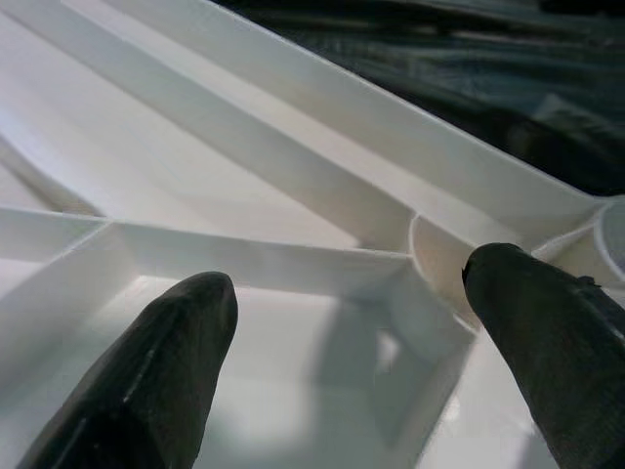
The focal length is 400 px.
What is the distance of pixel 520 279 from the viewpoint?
8.3 cm

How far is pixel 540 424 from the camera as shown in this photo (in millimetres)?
70

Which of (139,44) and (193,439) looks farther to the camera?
(139,44)

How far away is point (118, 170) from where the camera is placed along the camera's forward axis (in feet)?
0.553

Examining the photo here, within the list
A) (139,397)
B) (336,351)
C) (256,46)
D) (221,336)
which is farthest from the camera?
(256,46)

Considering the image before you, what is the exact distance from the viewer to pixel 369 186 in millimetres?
156

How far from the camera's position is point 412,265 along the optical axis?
0.138 meters

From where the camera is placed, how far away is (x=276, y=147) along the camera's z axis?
0.572 feet

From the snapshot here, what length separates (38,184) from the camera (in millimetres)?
160

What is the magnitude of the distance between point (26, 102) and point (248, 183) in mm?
117

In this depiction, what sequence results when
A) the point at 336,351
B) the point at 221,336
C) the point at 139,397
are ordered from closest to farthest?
the point at 139,397 < the point at 221,336 < the point at 336,351

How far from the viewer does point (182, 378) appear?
6.7 centimetres

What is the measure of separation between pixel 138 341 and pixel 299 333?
74 millimetres

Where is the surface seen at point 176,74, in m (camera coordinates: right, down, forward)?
(-0.070, -0.079, 0.191)

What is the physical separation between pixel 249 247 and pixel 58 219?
7.6cm

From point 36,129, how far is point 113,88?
4.2cm

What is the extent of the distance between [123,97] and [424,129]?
0.488 feet

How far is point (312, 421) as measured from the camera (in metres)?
0.119

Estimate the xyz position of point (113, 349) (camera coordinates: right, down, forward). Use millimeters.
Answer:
(-35, 19, 67)

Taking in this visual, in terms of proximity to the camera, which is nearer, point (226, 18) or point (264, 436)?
point (264, 436)

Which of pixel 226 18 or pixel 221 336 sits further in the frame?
pixel 226 18

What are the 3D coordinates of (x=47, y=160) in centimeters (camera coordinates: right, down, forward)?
(-11.4, -3.2, 16.5)

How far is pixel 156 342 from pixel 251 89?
16.7cm
